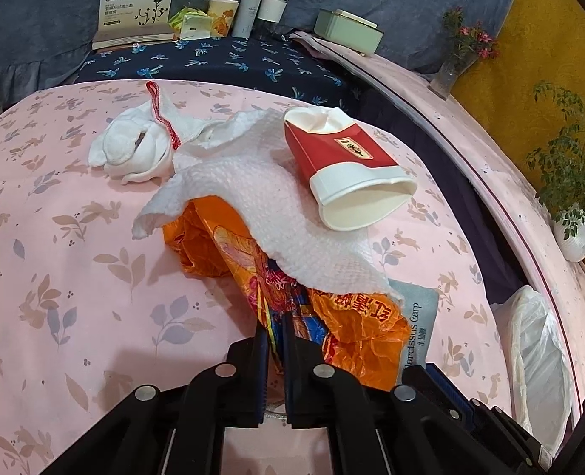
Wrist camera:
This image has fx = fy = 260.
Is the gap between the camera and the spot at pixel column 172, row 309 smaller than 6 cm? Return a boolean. False
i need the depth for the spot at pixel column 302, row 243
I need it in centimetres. 12.7 cm or so.
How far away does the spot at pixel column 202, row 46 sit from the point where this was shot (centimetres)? It's 49.6 cm away.
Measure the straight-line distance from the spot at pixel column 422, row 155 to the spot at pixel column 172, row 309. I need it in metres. I'd say 0.665 m.
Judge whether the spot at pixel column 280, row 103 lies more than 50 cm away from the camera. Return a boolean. False
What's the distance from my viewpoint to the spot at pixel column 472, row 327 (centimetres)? Roughly 18.7 cm.
